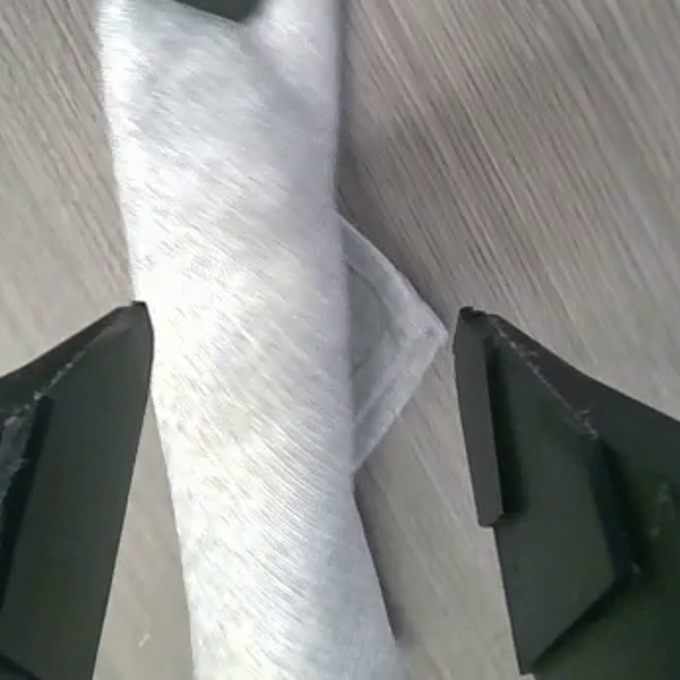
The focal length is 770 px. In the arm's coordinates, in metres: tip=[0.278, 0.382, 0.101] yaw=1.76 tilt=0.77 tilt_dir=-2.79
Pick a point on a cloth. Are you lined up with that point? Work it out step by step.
Cloth: pixel (297, 342)
Spot straight below the gripper: (352, 267)
Gap right in the picture ≈ -0.014 m
Gap up in the picture ≈ -0.021 m
Picture right, in the arm's axes = (cos(yaw), sin(yaw)) = (cos(1.76), sin(1.76)) = (-0.188, 0.982)
Picture up, in the arm's axes = (-sin(yaw), cos(yaw)) = (-0.982, -0.188)
Move = gap right × picture right + gap up × picture up = -0.014 × (-0.188, 0.982) + (-0.021) × (-0.982, -0.188) = (0.023, -0.010) m
Goal = tip + move = (0.278, 0.382) + (0.023, -0.010) = (0.301, 0.372) m
Distance to move = √(0.023² + (-0.010)²) = 0.025 m
Lined up (within 0.02 m)? 0.025 ≥ 0.02, so no
